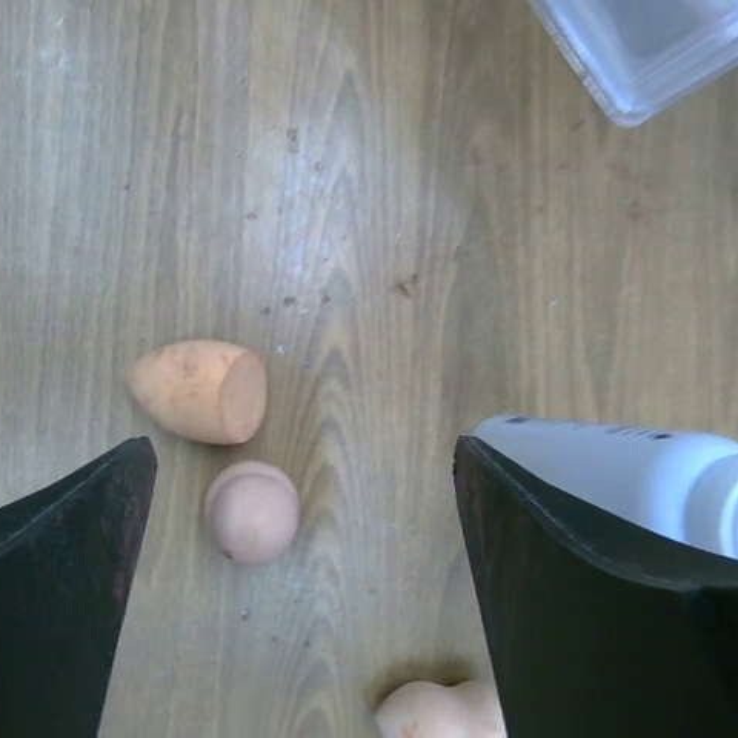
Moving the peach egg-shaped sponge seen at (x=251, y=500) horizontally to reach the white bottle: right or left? right
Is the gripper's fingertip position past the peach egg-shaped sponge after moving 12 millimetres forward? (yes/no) no
